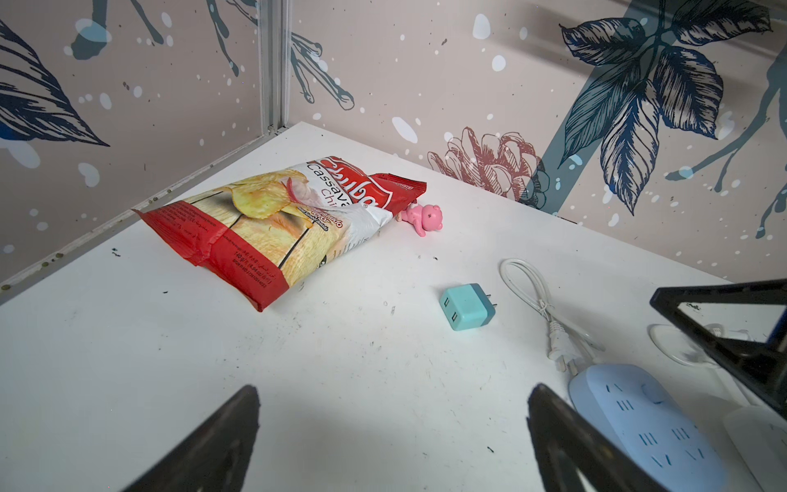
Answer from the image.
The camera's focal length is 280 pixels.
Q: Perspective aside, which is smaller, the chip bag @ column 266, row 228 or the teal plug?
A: teal plug
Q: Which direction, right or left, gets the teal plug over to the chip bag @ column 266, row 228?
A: left
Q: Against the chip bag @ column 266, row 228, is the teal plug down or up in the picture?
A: down
